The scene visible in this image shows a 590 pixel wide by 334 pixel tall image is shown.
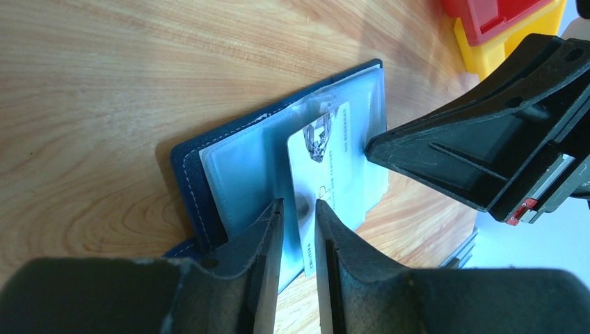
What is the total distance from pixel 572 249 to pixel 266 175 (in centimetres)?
76.8

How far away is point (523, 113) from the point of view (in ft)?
0.522

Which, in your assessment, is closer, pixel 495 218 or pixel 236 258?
pixel 236 258

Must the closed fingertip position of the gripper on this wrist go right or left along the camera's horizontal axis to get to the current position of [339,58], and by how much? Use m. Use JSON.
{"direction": "right", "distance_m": 0.024}

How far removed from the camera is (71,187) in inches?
3.46

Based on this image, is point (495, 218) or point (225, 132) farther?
point (495, 218)

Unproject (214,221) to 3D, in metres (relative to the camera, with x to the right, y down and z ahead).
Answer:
(-0.035, 0.021, 0.122)

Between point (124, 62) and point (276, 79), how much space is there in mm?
65

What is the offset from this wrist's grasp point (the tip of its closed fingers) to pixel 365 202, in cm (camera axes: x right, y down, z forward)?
(4.6, 0.5, 5.5)

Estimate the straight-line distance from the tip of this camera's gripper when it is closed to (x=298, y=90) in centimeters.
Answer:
5.8

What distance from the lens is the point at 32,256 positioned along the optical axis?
84 mm

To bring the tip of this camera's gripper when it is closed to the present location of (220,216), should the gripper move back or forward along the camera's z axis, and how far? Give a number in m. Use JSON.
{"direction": "back", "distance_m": 0.026}

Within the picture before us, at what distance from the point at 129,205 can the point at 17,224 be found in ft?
0.093

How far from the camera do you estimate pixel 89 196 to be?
92 millimetres

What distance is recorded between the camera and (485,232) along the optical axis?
73.1 cm

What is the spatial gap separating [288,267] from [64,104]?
0.121m

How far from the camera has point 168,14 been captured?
3.87 inches

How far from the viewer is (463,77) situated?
14.53 inches

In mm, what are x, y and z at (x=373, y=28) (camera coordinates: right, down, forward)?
(47, -92, 193)

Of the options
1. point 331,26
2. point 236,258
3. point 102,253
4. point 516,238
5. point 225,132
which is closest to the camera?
point 236,258

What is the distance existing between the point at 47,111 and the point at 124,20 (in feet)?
0.112

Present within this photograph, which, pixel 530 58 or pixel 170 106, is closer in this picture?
pixel 170 106

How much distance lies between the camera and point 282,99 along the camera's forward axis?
0.472ft

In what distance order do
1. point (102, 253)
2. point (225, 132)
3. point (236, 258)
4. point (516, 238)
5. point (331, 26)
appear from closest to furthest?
point (236, 258) → point (102, 253) → point (225, 132) → point (331, 26) → point (516, 238)

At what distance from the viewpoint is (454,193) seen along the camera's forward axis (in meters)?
0.183

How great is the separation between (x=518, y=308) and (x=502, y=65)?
0.650ft

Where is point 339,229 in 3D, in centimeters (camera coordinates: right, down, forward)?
(1.4, 2.1, 10.4)
